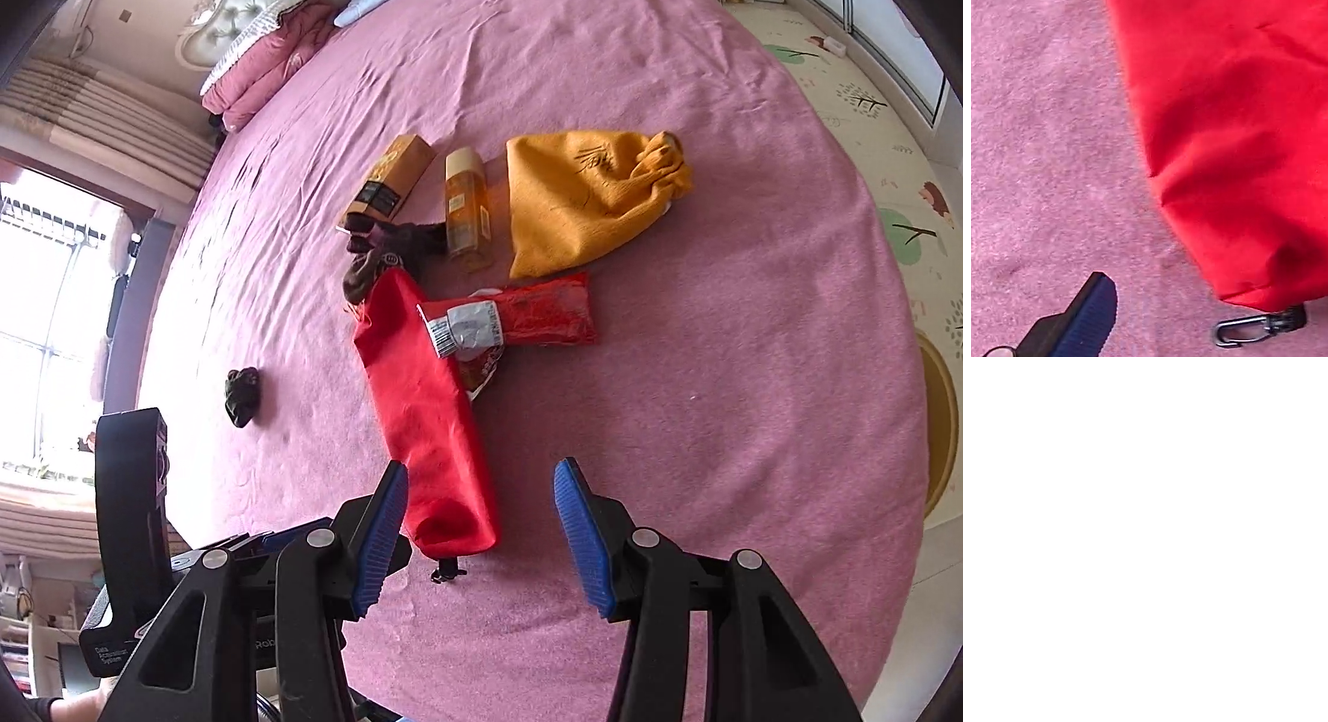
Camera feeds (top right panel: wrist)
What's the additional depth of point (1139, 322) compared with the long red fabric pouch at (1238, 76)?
roughly 26 mm
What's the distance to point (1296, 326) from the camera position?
roughly 151 mm
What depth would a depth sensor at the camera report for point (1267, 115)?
roughly 155 mm
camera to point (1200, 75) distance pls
roughly 155 mm
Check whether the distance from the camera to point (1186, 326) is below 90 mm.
no
